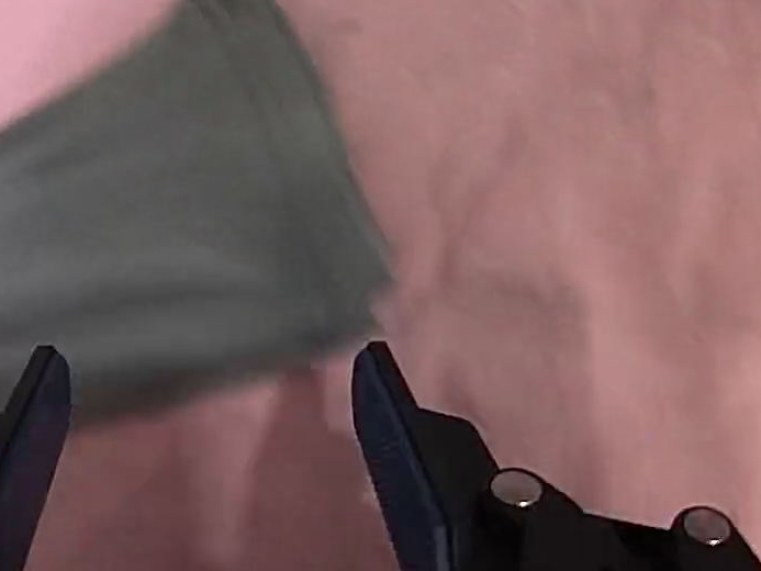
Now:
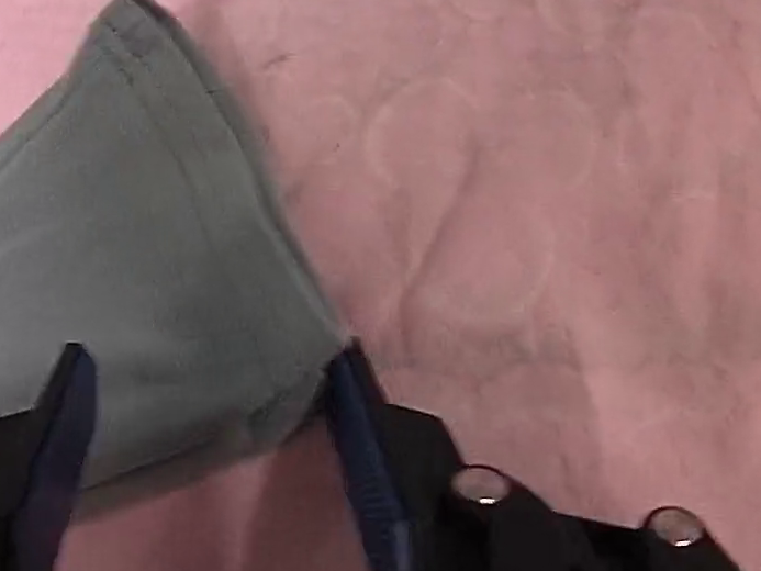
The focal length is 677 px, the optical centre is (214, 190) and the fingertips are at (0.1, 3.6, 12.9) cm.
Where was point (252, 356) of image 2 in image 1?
[315, 283]
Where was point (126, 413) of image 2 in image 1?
[186, 327]
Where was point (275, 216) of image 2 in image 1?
[344, 166]
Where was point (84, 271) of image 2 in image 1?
[159, 201]
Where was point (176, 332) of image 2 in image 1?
[245, 258]
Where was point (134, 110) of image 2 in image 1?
[219, 61]
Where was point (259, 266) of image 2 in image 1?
[328, 207]
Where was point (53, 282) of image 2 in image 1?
[127, 210]
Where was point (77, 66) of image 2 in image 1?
[166, 15]
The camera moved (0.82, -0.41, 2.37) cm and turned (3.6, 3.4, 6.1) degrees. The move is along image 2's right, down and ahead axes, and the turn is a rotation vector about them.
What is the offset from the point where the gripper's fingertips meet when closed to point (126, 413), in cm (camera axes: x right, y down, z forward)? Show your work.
Same point in image 1: (186, 327)
Lens distortion: too large to triangulate
Estimated depth ≈ 13.9 cm
Right of the camera ≈ -1.9 cm
Down from the camera ≈ 4.8 cm
Offset = (right, down, depth) - fingertips = (-1.9, 4.8, 13.9) - (0.1, 3.6, 12.9) = (-2.0, 1.2, 1.0) cm
Between the fingers? maybe
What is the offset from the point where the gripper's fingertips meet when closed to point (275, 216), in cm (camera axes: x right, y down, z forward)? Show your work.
Same point in image 1: (344, 166)
Lens distortion: too large to triangulate
Estimated depth ≈ 13.9 cm
Right of the camera = (x - centre x) * depth / focal length = (275 - 214) * 13.9 / 677 = 1.3 cm
Down from the camera = (y - centre y) * depth / focal length = (216 - 190) * 13.9 / 677 = 0.5 cm
Offset = (right, down, depth) - fingertips = (1.3, 0.5, 13.9) - (0.1, 3.6, 12.9) = (1.2, -3.1, 1.0) cm
Between the fingers? no
